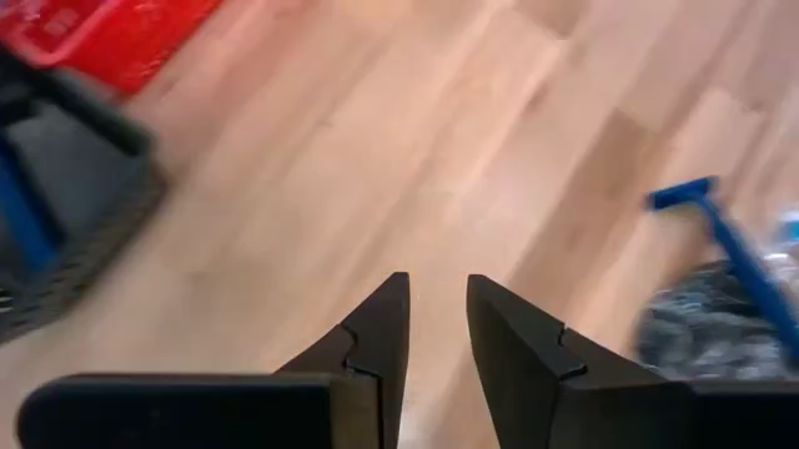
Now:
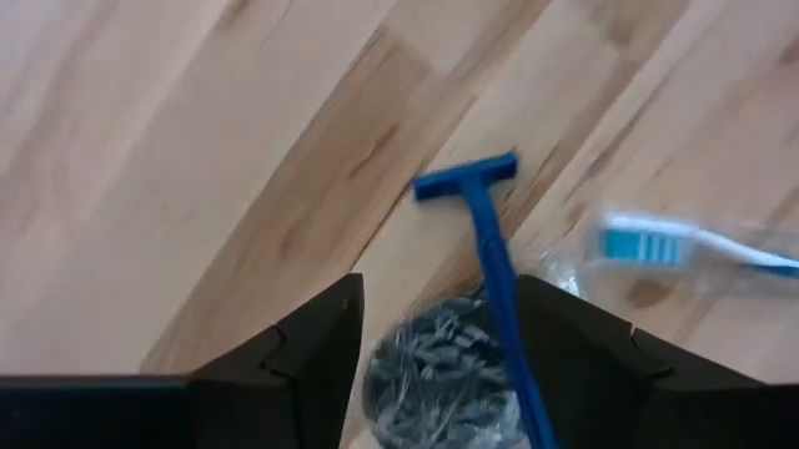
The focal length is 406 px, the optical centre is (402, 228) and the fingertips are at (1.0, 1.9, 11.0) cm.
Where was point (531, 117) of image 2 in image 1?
[710, 157]
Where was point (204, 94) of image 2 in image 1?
[517, 149]
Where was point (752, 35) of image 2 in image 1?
out of view
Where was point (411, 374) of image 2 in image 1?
[684, 327]
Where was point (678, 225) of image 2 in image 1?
out of view
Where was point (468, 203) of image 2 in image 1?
[697, 205]
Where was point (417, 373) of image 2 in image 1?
[687, 325]
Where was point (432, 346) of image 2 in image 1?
[691, 306]
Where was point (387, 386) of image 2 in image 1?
[667, 337]
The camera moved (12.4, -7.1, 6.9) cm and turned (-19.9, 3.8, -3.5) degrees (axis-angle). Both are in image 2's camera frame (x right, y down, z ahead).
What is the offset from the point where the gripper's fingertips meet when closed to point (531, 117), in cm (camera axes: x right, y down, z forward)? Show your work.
Same point in image 1: (710, 157)
Lens distortion: small
With the camera's turn undone = (710, 157) rotated by (19.9, -3.8, 3.5) degrees = (711, 24)
Disparity in x = 711 - 531 = 180 px
Pixels from centre = 711 - 402 = 309 px
Depth = (focal length * move right - pixels from centre * move ahead) / disparity = (406 * 12.4 - 309 * 6.9) / 180 = (5034.4 - 2132.1) / 180 = 2902.3 / 180 = 16.1 cm
Right of the camera = (x - centre x) * depth / focal length = (531 - 402) * 16.1 / 406 = 5.1 cm
Down from the camera = (y - centre y) * depth / focal length = (117 - 228) * 16.1 / 406 = -4.4 cm
From the fingertips = (right, down, depth) - fingertips = (5.1, -4.4, 16.1) - (1.0, 1.9, 11.0) = (4.1, -6.3, 5.1) cm
Between the fingers? no
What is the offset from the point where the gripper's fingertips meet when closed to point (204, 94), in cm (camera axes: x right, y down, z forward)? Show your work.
Same point in image 1: (517, 149)
Lens distortion: small
With the camera's turn undone = (517, 149) rotated by (19.9, -3.8, 3.5) degrees = (512, -4)
Disparity in x = 512 - 204 = 308 px
Pixels from centre = 512 - 402 = 110 px
Depth = (focal length * move right - pixels from centre * move ahead) / disparity = (406 * 12.4 - 110 * 6.9) / 308 = (5034.4 - 759) / 308 = 4275.4 / 308 = 13.9 cm
Right of the camera = (x - centre x) * depth / focal length = (204 - 402) * 13.9 / 406 = -6.8 cm
Down from the camera = (y - centre y) * depth / focal length = (94 - 228) * 13.9 / 406 = -4.6 cm
From the fingertips = (right, down, depth) - fingertips = (-6.8, -4.6, 13.9) - (1.0, 1.9, 11.0) = (-7.8, -6.5, 2.9) cm
Between the fingers? no
